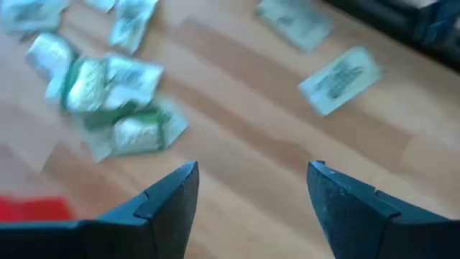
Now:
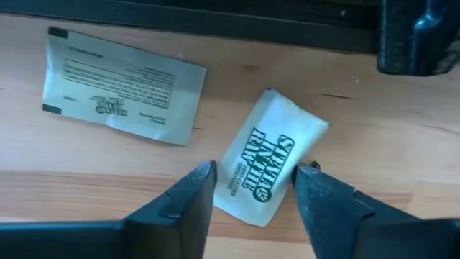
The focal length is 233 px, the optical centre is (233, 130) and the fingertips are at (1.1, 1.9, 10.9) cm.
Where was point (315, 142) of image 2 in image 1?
[369, 85]
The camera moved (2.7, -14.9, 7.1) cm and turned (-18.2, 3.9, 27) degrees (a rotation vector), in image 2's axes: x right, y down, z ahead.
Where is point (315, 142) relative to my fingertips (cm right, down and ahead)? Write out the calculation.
Same point in image 1: (369, 85)
Lens distortion: small
With the camera's turn undone = (369, 85) rotated by (18.2, -3.9, -27) degrees = (312, -59)
Disparity in y = -59 - 142 = -201 px
Pixels from centre = -59 - 130 = -189 px
Depth = (focal length * move down - pixels from centre * move ahead) / disparity = (233 * (-14.9) - (-189) * 7.1) / (-201) = (-3471.7 - (-1341.9)) / (-201) = -2129.8 / (-201) = 10.6 cm
Right of the camera = (x - centre x) * depth / focal length = (315 - 233) * 10.6 / 233 = 3.7 cm
Down from the camera = (y - centre y) * depth / focal length = (142 - 130) * 10.6 / 233 = 0.5 cm
Offset = (right, down, depth) - fingertips = (3.7, 0.5, 10.6) - (1.1, 1.9, 10.9) = (2.6, -1.4, -0.3) cm
Is that point where the fingertips would close? maybe
